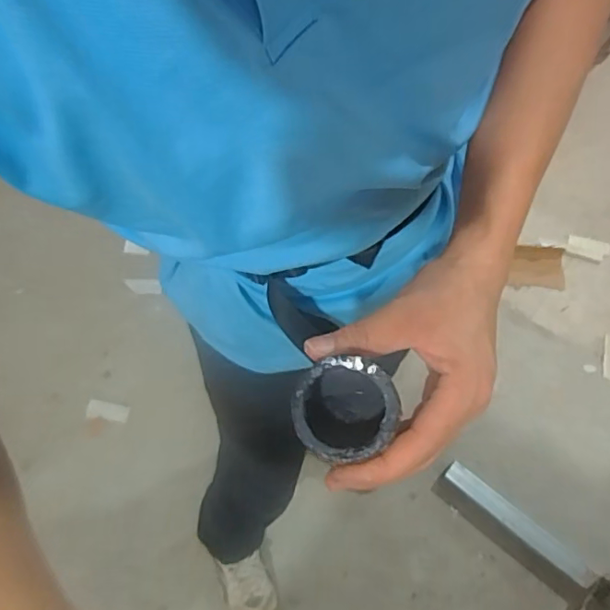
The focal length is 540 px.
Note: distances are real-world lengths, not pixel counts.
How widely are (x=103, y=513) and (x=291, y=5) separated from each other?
1.22 m

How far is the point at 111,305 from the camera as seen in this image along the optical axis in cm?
147.2

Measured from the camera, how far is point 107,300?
1.47 metres

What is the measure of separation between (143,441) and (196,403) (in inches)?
6.28

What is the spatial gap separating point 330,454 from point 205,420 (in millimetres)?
1135

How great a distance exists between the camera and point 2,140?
0.26 meters

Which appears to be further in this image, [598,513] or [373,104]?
[598,513]

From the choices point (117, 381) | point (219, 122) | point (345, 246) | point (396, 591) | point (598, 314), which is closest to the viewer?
point (219, 122)

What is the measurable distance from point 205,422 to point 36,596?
107.5 cm

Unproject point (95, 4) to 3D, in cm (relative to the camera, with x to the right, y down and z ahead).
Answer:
(-8.2, -11.8, 21.2)

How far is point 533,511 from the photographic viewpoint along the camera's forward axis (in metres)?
1.19

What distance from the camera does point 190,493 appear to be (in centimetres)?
125.3

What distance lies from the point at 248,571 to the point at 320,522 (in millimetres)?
188

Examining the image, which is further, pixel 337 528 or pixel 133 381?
pixel 133 381

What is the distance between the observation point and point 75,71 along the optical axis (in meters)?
0.22

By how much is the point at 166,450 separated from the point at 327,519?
41.8 centimetres

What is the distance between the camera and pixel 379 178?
1.128ft

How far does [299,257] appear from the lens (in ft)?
1.37

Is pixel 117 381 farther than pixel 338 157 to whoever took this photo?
Yes

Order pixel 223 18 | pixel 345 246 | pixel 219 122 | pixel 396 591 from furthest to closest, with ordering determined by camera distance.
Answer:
pixel 396 591, pixel 345 246, pixel 219 122, pixel 223 18

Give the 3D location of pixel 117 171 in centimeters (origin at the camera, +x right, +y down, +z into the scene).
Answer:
(-9.6, -6.8, 27.5)

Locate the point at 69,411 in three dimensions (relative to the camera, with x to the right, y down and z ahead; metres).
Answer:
(-0.577, 0.261, 1.320)

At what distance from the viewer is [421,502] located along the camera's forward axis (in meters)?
1.26
